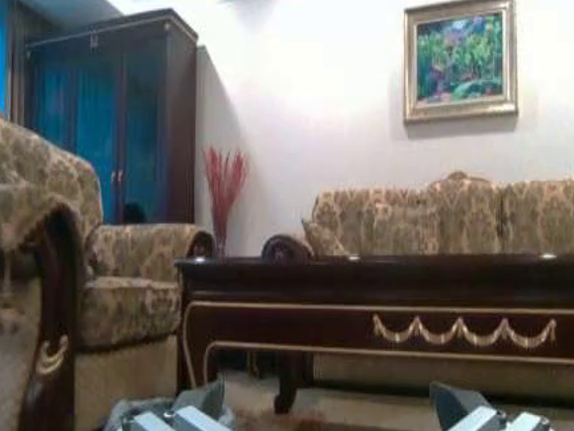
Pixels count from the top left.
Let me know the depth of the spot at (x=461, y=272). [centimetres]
109.5
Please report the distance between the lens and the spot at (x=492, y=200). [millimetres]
2763
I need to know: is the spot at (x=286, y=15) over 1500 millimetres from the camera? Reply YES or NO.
YES
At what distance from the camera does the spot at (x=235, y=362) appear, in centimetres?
271.8
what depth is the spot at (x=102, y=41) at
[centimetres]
377.9
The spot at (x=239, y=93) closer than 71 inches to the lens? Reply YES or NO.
NO
